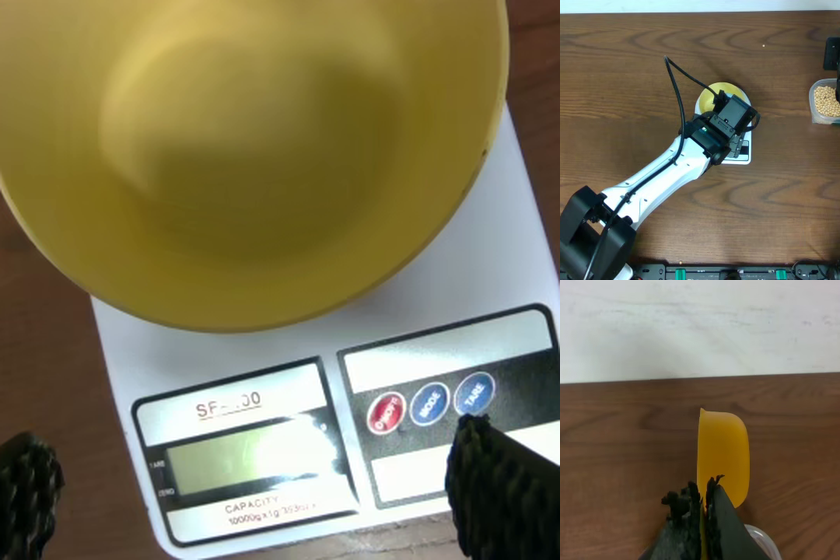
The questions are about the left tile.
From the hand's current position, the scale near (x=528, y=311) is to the right.
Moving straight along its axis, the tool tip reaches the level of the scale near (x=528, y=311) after 7.0 cm.
